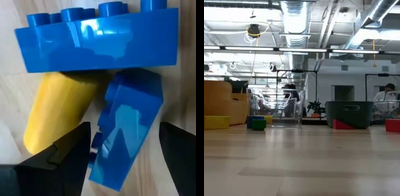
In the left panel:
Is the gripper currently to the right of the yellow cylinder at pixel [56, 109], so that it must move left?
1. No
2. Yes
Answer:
2
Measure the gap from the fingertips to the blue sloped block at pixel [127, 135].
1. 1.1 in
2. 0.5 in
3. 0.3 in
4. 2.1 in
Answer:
1
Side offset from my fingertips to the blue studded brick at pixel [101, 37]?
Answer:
left 0.5 in
